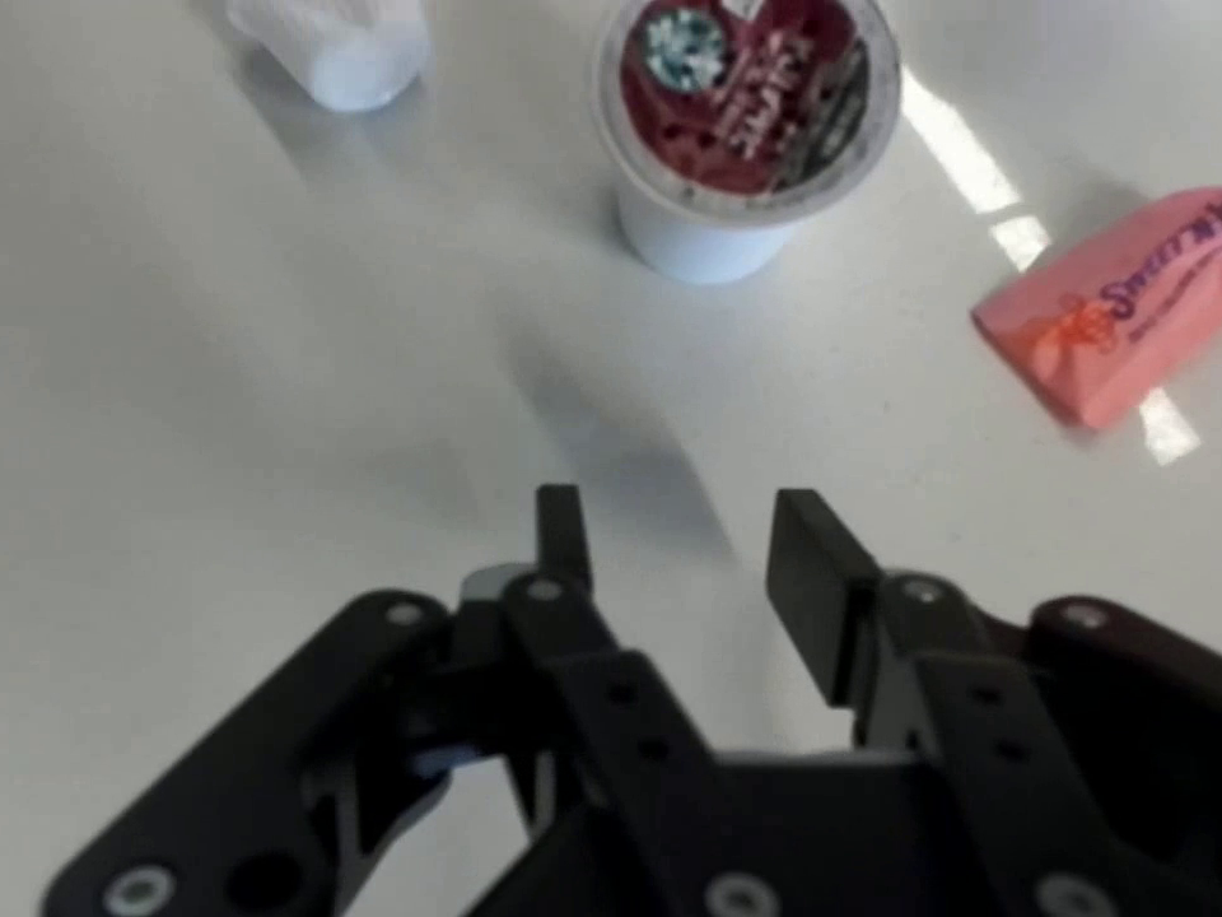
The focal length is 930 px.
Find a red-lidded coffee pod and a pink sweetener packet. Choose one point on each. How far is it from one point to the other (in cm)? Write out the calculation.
Red-lidded coffee pod: pixel (745, 127), depth ≈ 15.5 cm
Pink sweetener packet: pixel (1134, 307), depth ≈ 17.9 cm
Gap across the image ≈ 8.5 cm
Depth gap = 17.9 - 15.5 = 2.4 cm
Total distance = √(gap across the image² + depth gap²) = √(8.5² + 2.4²) = 8.8 cm
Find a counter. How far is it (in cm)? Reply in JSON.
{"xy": [66, 383], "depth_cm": 20.3}
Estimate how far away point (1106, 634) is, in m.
0.116
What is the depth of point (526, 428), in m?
0.193
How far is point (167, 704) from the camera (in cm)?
19.1
